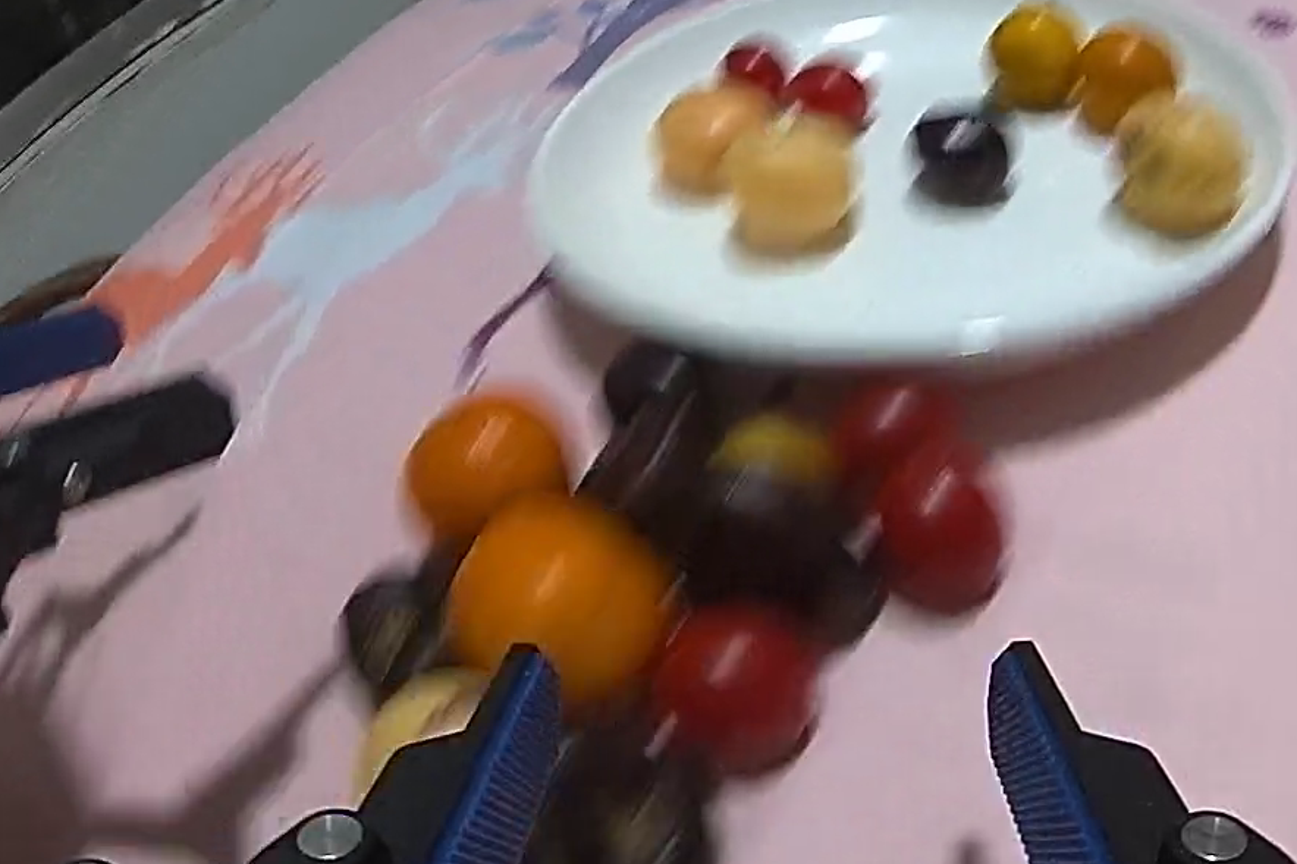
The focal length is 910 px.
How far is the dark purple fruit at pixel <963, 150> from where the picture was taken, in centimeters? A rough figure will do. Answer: Approximately 26 cm
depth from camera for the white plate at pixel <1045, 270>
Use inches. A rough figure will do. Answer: Approximately 10 in
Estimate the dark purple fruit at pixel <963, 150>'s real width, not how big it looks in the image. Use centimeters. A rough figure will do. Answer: Approximately 3 cm
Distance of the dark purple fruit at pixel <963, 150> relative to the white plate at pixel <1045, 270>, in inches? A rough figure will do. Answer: Approximately 2 in
